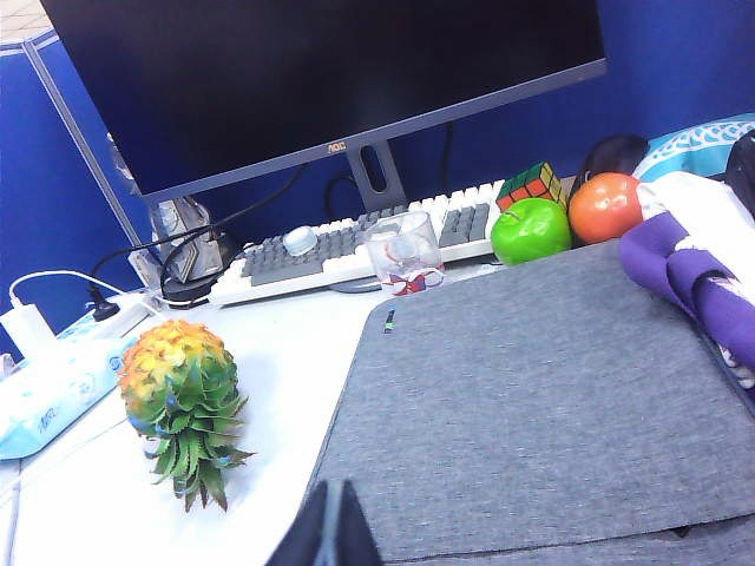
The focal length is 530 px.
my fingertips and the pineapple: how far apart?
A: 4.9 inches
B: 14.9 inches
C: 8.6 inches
B

